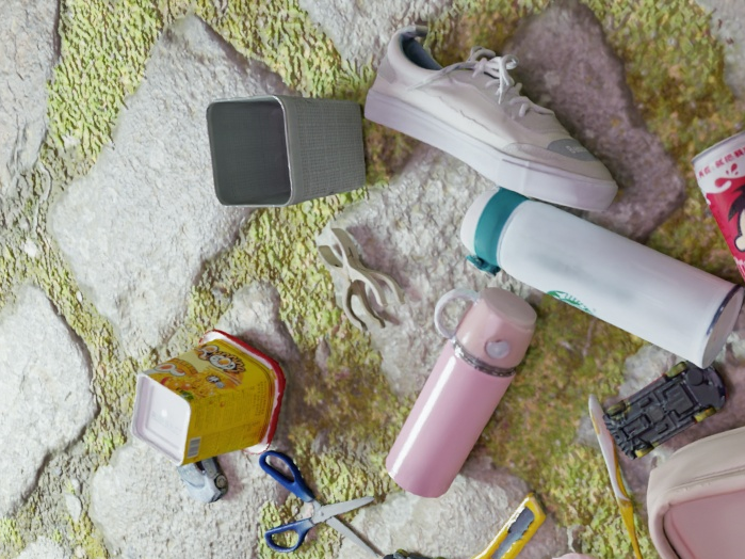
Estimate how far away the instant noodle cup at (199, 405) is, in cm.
99.5
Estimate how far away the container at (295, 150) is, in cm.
85.8
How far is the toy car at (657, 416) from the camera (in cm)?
77.6
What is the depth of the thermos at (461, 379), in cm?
85.6
